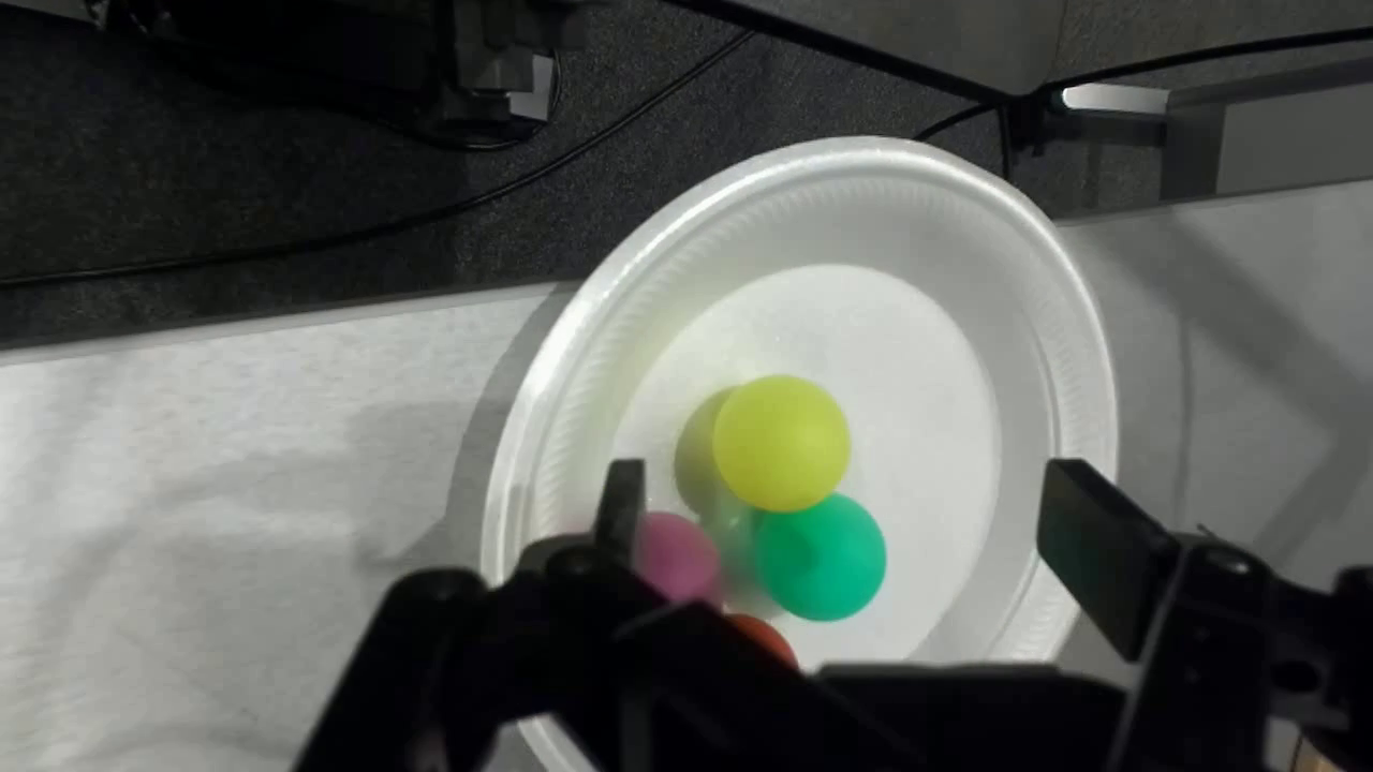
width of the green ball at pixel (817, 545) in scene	3.8 centimetres
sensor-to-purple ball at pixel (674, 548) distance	21.7 centimetres
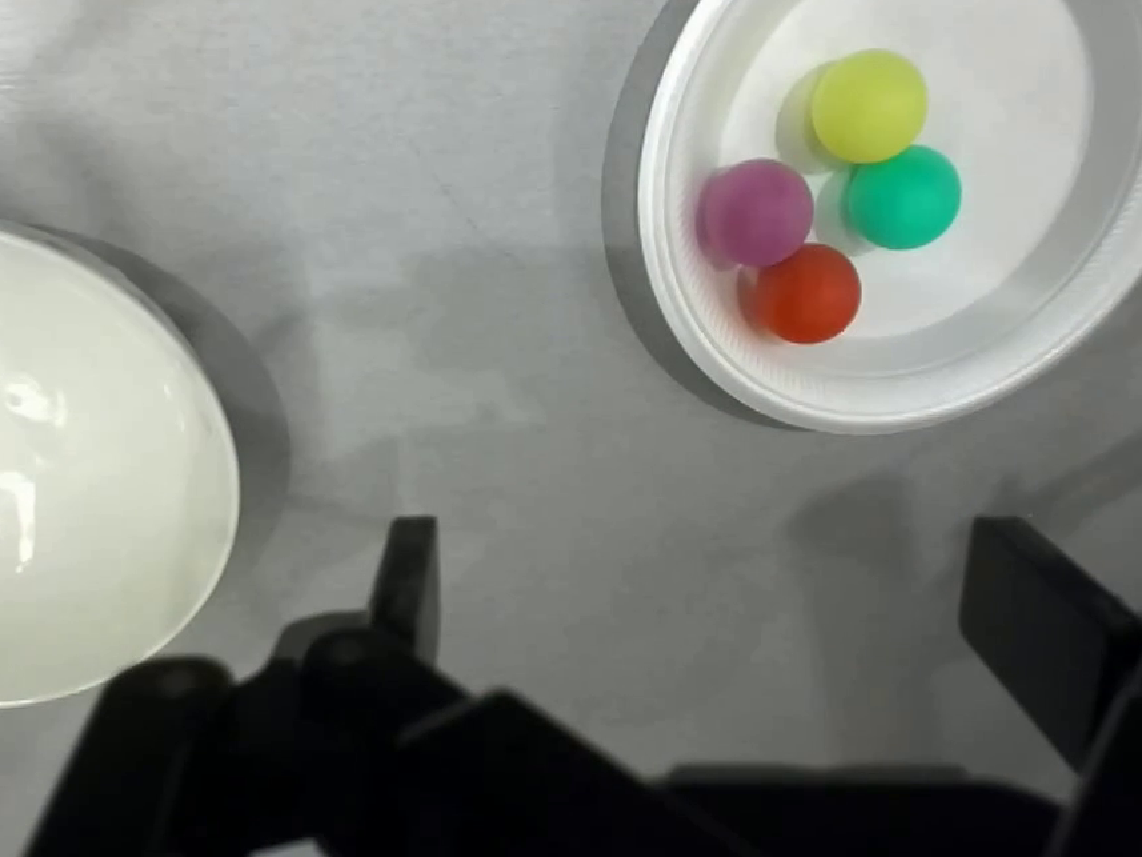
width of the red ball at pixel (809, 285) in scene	4.0 centimetres
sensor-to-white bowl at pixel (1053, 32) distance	37.1 centimetres
